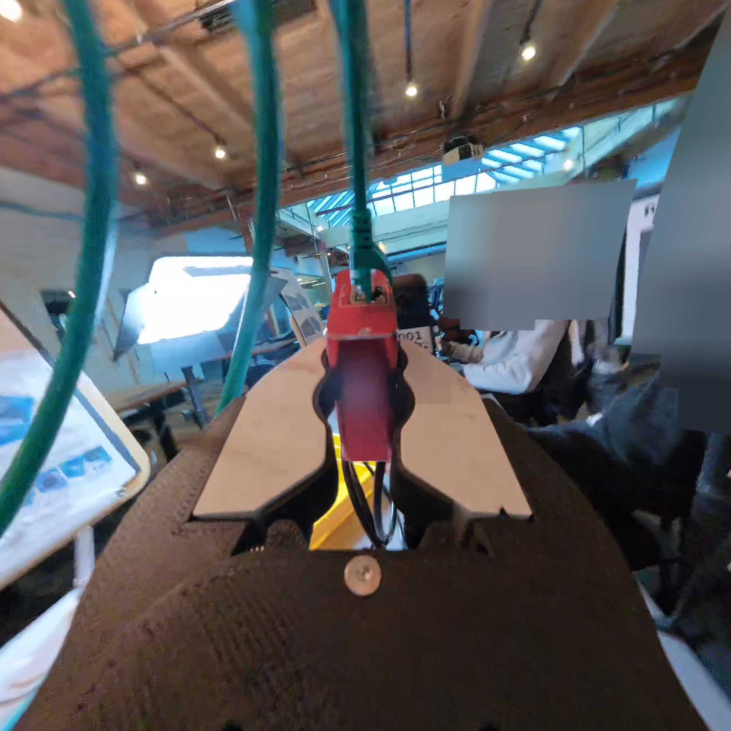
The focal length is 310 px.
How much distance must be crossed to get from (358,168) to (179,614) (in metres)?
0.11

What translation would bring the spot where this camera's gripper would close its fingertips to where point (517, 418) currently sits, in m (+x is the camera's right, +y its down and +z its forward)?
(0.536, 0.196, 0.938)

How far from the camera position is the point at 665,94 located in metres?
3.87

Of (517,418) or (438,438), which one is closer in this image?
(438,438)

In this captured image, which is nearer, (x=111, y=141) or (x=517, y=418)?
(x=111, y=141)

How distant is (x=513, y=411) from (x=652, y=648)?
3.740 ft

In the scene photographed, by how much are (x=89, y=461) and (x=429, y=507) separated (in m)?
0.54

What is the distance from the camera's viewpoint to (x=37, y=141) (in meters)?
3.35

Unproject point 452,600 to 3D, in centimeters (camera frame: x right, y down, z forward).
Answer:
(1.3, 3.6, 4.7)

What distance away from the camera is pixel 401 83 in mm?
3659

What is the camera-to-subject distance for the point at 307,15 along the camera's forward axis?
258.5 cm

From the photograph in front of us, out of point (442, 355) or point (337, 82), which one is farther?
point (337, 82)

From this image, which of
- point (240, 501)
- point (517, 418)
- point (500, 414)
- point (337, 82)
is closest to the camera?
point (240, 501)

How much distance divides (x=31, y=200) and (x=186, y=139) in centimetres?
201.7

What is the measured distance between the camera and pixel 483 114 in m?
4.36

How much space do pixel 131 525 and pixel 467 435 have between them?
0.08 m

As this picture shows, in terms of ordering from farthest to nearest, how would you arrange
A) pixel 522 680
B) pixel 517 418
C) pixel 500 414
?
pixel 517 418
pixel 500 414
pixel 522 680

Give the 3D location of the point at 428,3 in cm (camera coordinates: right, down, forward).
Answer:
(55.7, -320.2, 271.1)

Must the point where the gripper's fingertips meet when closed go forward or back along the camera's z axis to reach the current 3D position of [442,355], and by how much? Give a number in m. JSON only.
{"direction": "forward", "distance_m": 1.031}

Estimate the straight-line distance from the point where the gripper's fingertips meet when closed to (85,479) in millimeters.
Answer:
484

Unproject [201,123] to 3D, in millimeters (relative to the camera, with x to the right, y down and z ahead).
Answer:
(-1958, -2883, 3655)

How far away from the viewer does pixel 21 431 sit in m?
0.38

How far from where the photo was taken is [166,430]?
2.31 meters

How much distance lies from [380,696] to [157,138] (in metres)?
5.24

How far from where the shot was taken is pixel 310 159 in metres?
4.96

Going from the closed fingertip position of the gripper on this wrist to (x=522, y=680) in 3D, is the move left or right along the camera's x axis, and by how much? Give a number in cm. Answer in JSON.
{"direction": "right", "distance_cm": 2.1}

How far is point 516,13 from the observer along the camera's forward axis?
2.98 metres
